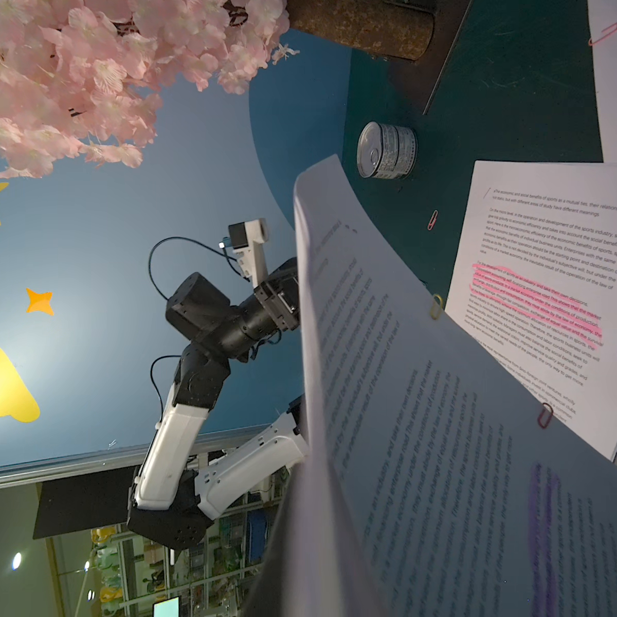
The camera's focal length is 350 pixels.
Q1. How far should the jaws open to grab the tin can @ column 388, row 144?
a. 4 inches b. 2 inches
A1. a. 4 inches

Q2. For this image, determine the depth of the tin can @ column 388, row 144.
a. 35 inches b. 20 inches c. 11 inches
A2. b. 20 inches

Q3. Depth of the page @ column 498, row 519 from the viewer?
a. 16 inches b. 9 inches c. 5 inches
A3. c. 5 inches

